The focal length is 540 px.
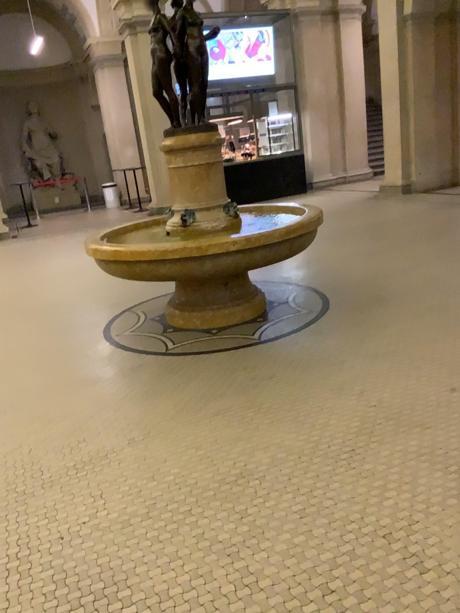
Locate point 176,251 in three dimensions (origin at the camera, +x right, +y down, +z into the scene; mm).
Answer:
(-367, -384, 3725)

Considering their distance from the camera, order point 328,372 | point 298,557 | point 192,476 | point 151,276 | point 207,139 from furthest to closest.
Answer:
point 207,139, point 151,276, point 328,372, point 192,476, point 298,557

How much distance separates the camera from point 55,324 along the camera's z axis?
16.1 ft

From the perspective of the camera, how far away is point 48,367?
3.93 meters

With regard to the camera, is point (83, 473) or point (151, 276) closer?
point (83, 473)

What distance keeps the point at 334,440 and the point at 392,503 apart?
0.50 metres

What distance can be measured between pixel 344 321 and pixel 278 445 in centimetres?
172

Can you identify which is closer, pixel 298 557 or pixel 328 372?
pixel 298 557

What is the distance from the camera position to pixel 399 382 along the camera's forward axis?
3.00 metres

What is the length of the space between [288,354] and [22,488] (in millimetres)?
1825

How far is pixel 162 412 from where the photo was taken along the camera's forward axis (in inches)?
119

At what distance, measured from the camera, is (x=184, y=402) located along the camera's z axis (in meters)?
3.12

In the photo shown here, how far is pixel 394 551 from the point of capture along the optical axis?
1.83 metres

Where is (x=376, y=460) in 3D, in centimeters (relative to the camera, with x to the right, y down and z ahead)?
(64, 67, 233)

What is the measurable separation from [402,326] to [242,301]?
1.30m

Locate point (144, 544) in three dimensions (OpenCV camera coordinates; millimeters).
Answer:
(-321, 890, 2015)

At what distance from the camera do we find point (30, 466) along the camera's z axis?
2.65 metres

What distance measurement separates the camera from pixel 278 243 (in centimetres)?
383

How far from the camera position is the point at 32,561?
2.01 metres

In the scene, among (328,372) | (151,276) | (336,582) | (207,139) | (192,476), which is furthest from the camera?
(207,139)

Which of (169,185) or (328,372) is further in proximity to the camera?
(169,185)

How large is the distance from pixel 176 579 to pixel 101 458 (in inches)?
37.5

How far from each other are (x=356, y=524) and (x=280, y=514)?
0.29 m
